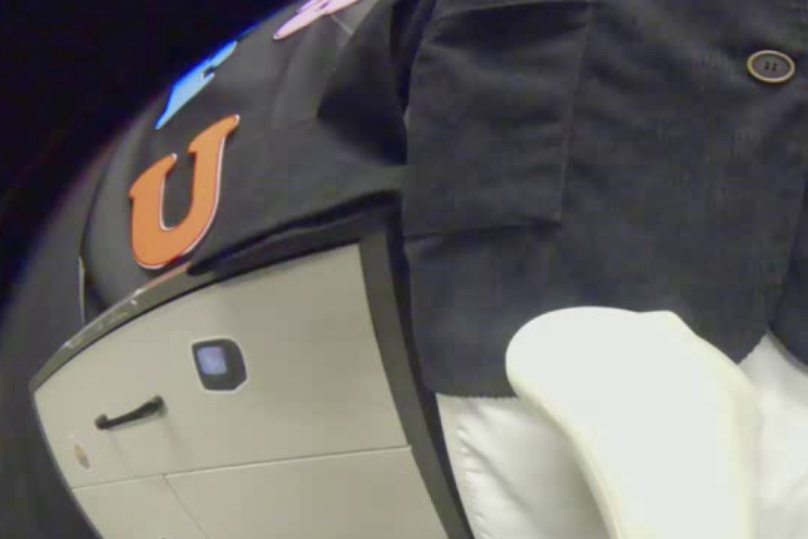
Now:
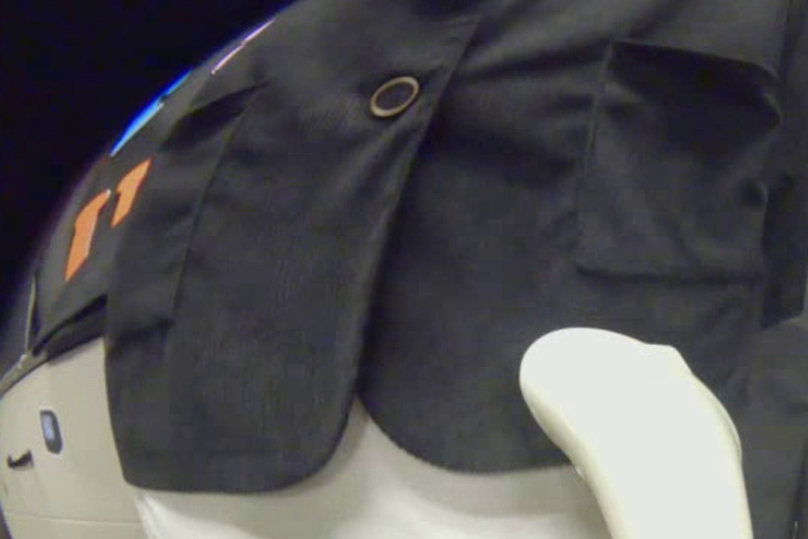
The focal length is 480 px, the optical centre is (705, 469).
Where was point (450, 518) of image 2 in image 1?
[802, 416]
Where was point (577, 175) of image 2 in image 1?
out of view
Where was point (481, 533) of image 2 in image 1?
out of view
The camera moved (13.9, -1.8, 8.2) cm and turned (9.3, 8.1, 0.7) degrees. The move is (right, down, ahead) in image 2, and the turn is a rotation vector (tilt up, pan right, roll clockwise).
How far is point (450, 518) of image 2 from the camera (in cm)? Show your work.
Match in image 1: (802, 416)
Lens distortion: too large to triangulate
Depth ≈ 20.6 cm
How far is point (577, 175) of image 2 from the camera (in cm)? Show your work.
Match in image 1: out of view, so can't triangulate
Depth ≈ 16.5 cm
